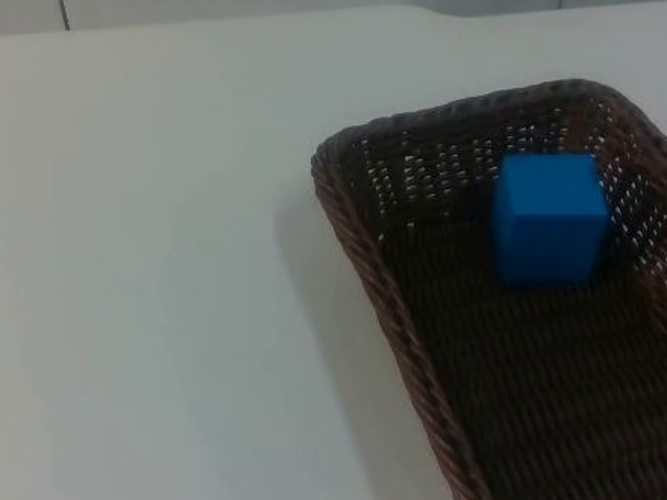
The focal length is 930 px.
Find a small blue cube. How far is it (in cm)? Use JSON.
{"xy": [552, 209], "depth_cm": 48.8}
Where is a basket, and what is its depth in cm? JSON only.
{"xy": [599, 415], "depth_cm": 47.1}
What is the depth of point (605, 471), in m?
0.45
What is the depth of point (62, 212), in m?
0.60
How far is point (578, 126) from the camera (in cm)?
55.8
